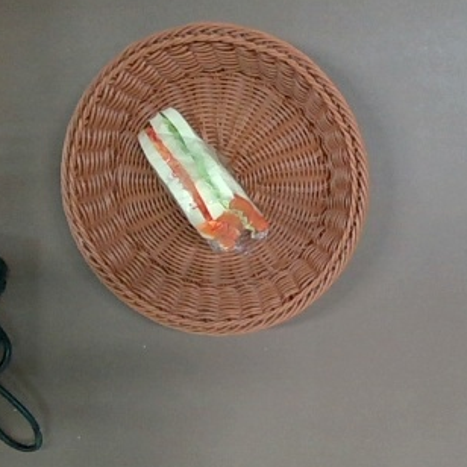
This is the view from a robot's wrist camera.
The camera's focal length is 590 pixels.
Question: How far does the basket lie from the point of view of this shot?
Answer: About 60.3 centimetres.

Question: is the basket thinner than 67 centimetres across
Yes or no?
Answer: Yes

